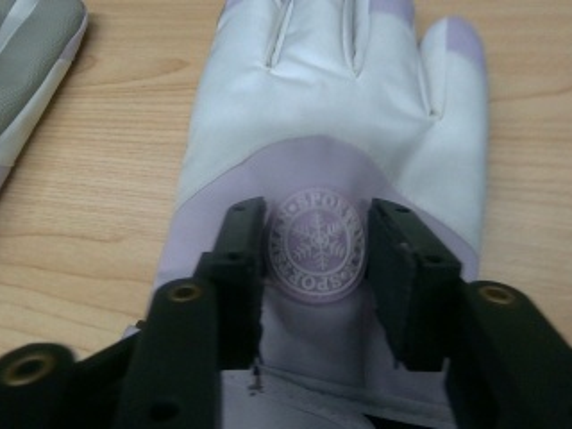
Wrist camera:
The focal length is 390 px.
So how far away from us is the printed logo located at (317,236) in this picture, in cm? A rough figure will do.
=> It's 10 cm away.
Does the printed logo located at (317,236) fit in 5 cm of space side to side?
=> Yes.
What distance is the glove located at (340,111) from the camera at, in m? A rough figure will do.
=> 0.11 m, roughly.
